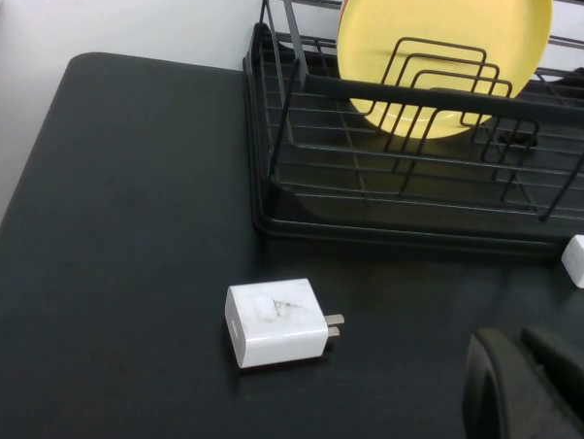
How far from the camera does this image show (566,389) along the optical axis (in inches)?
3.57

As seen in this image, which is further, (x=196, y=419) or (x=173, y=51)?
(x=173, y=51)

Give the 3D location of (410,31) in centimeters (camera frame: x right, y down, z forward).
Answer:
(11.4, -18.0, 56.7)

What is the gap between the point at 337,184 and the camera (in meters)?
0.519

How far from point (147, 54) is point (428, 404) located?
1.871 feet

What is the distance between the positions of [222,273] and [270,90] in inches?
10.37

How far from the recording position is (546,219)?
51.2 centimetres

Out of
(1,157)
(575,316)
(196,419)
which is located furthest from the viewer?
(1,157)

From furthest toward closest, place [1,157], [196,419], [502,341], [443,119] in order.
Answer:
[1,157] > [443,119] > [196,419] > [502,341]

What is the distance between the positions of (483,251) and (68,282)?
32.6 centimetres

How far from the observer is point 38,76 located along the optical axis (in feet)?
2.497

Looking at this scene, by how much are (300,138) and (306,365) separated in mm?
261

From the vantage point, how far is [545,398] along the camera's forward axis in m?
0.084

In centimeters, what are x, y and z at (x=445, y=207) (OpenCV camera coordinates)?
(13.4, -1.1, 51.2)

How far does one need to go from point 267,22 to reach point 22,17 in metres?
0.295

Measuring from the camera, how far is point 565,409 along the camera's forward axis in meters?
0.081

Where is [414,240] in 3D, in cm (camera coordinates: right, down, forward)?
(10.1, 1.7, 48.3)

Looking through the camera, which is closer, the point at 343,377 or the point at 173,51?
the point at 343,377

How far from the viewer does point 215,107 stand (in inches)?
24.73

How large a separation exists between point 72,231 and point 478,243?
324 millimetres

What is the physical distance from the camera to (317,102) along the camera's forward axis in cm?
63.2

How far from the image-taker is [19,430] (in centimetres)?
31.2

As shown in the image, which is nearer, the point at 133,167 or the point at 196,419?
the point at 196,419
